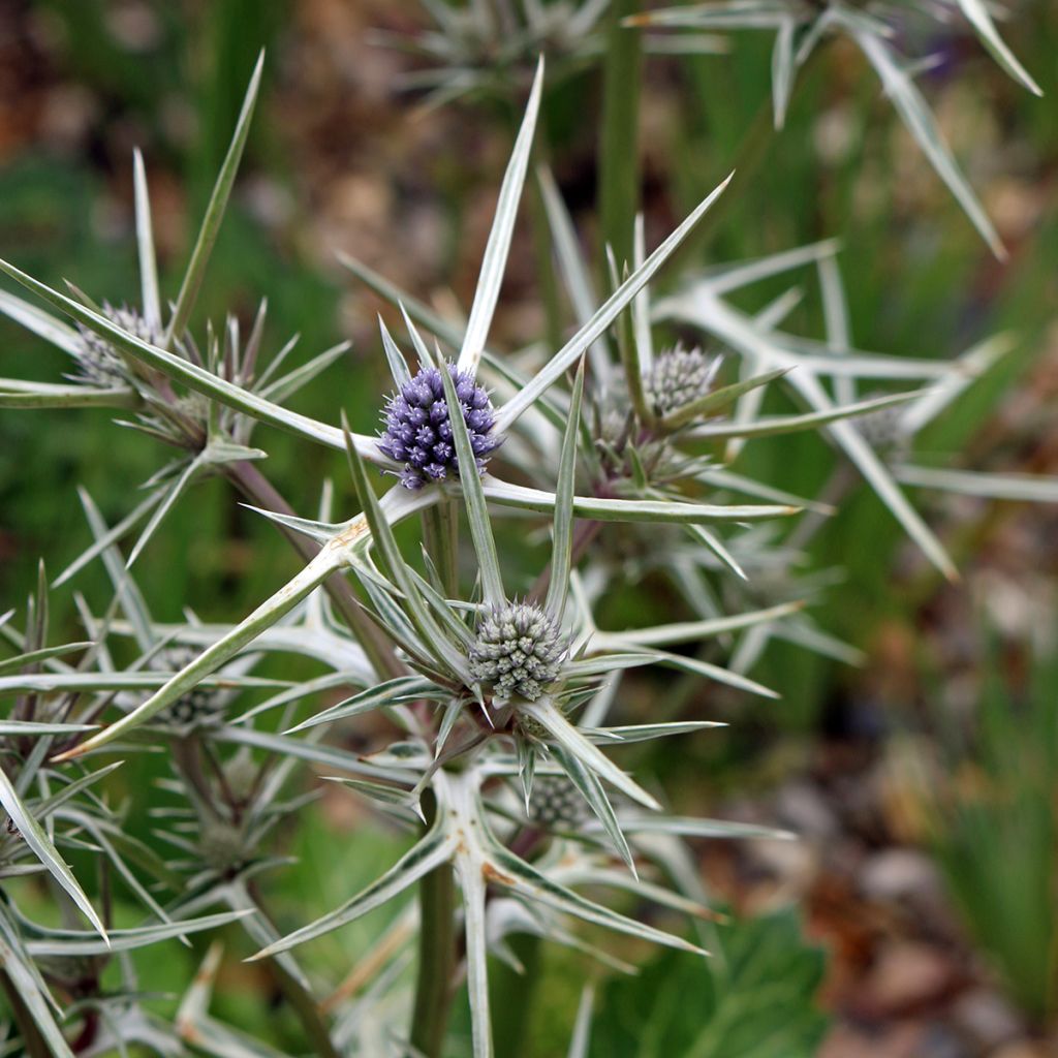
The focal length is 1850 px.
How far back from the lens is the green leaf at column 626, row 507?
=> 7.1 in.
Which is further off, the green stem at column 443, row 541 or point column 806, row 7?
=> Point column 806, row 7.
Depth of the thorny stem at column 333, row 582 from the viewer?
=> 8.2 in.
How far would I have to move to get from the purple floret at column 434, row 428 to point column 836, row 10 in a straight line?
=> 4.5 in.
Give me the range from the camera to the purple floret.
=> 7.5 in.
Need depth of point column 836, row 10 from the camera.
=> 10.5 in.
i need the depth for point column 548, row 670
=> 7.5 in.
How far off is point column 483, row 871 from whoever took this picture?
=> 7.9 in.
